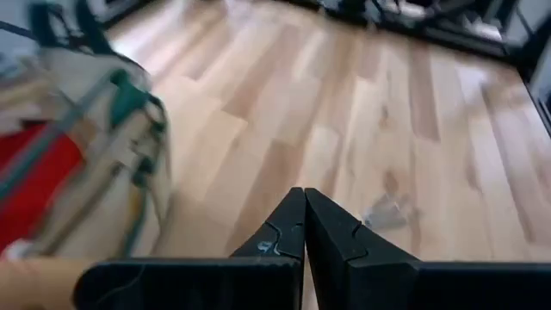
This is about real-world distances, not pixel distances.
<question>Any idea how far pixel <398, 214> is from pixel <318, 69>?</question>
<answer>about 276 millimeters</answer>
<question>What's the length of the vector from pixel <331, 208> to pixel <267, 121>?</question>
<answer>about 298 millimeters</answer>
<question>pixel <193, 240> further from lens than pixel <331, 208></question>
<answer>yes</answer>
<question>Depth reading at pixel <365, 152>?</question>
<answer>about 365 millimeters</answer>
